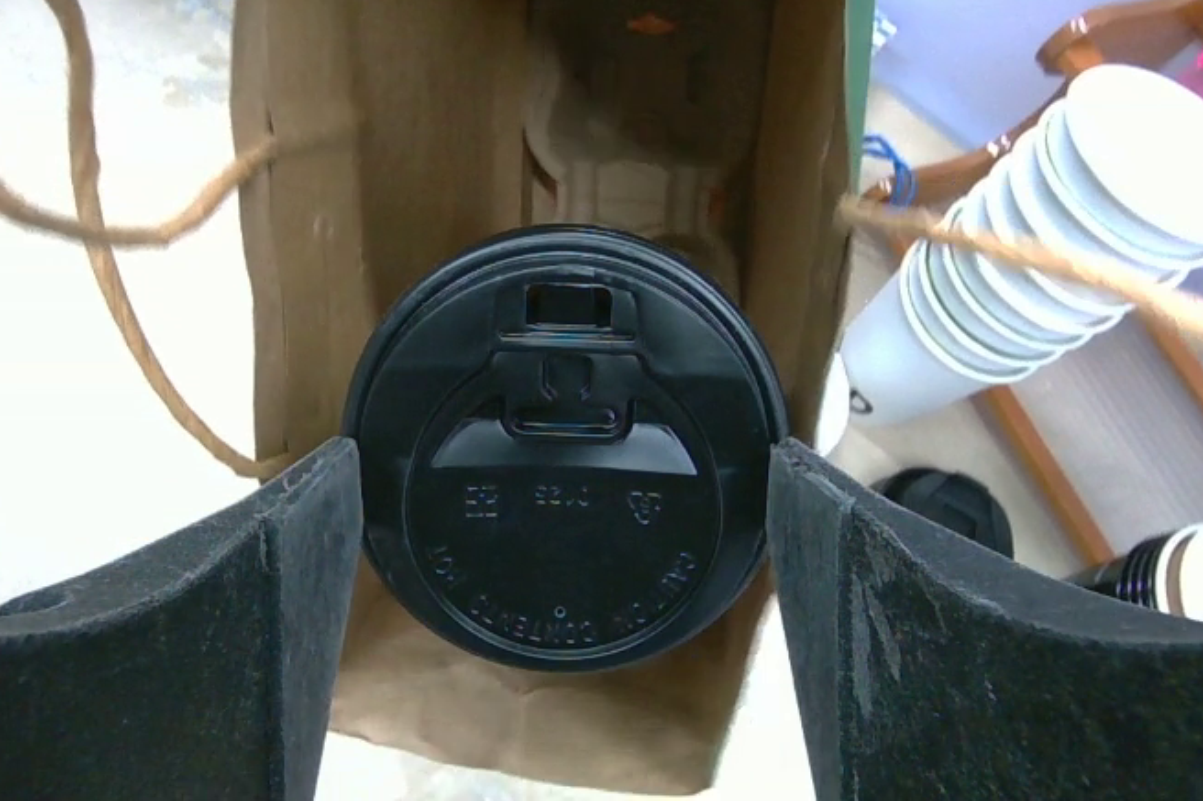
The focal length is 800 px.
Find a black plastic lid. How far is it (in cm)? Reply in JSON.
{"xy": [567, 411], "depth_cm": 14.3}
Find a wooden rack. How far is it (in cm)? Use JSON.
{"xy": [1139, 32], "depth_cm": 45.1}
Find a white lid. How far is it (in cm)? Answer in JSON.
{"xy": [1167, 151], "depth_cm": 31.2}
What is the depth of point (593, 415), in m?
0.143
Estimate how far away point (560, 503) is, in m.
0.146
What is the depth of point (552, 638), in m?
0.152
